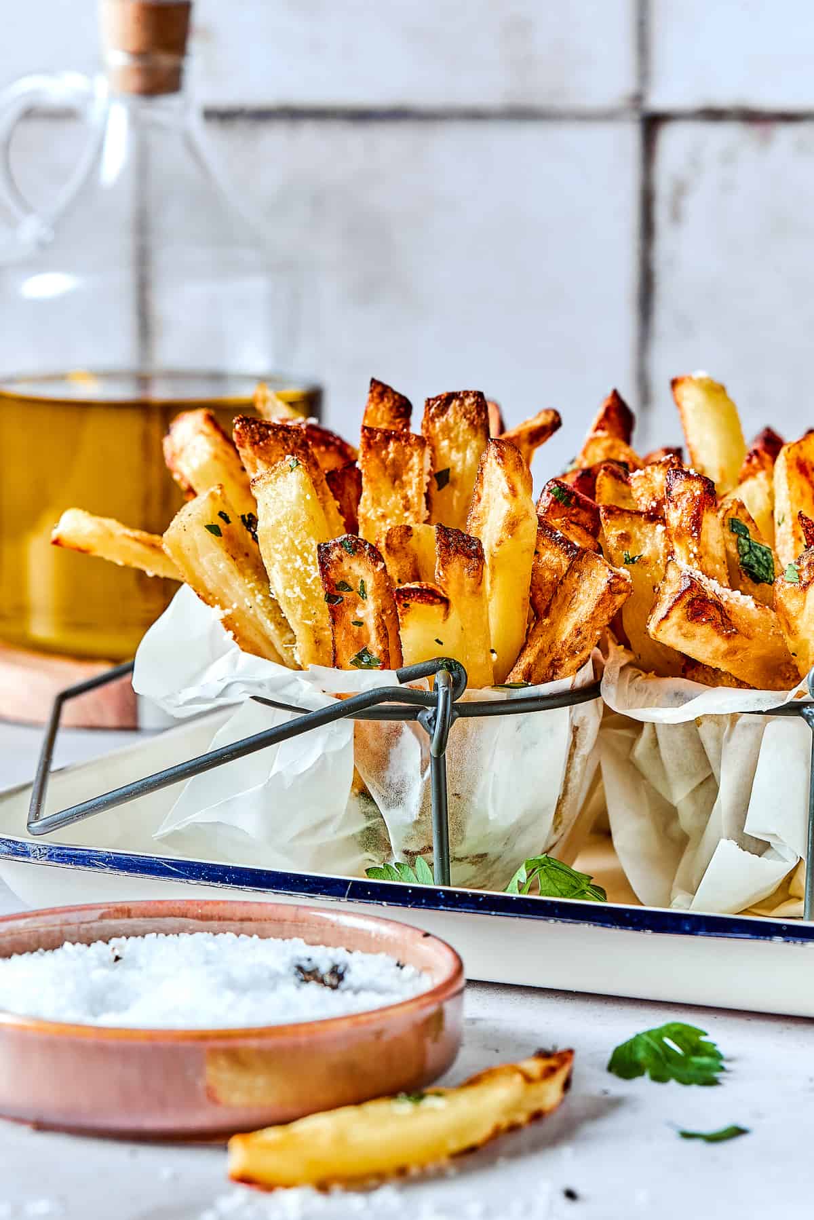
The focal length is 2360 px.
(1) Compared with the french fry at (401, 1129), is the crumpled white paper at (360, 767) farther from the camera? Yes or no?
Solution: yes
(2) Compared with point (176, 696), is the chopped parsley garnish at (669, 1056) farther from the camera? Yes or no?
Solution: no
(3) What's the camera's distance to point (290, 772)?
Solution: 614 millimeters
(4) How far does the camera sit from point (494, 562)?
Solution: 605 millimeters
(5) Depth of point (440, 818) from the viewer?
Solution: 586 millimeters
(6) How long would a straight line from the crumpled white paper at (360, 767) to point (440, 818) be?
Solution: 36 millimeters
